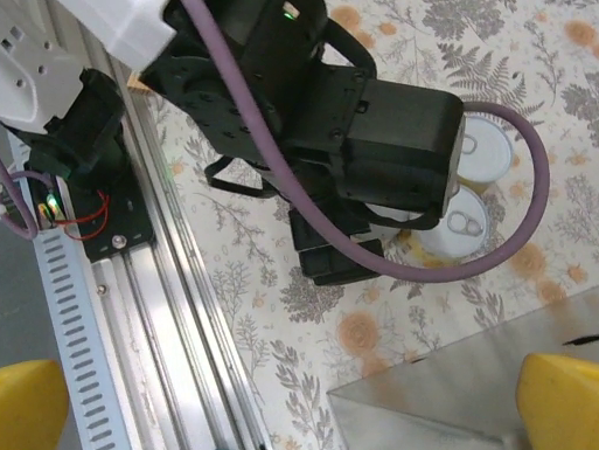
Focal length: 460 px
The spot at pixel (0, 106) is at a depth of 32.4 cm.
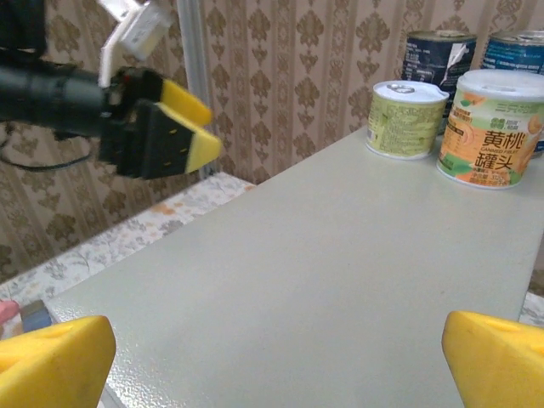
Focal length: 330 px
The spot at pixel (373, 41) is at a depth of 64.1 cm.
